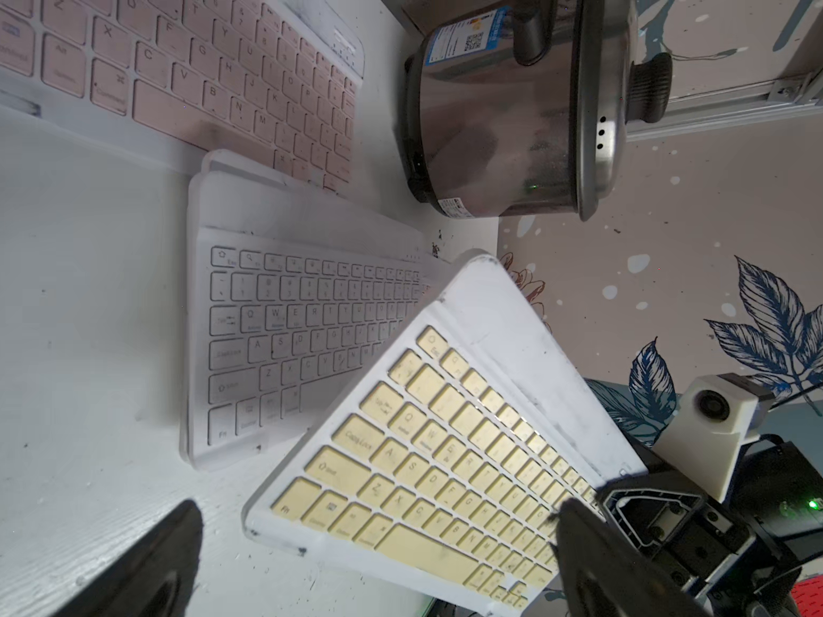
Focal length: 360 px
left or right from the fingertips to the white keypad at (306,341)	left
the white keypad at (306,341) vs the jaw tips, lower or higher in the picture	higher
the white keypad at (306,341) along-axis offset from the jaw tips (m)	0.153
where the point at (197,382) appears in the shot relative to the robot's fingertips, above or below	above
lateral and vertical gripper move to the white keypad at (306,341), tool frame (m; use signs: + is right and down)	-0.049, 0.042
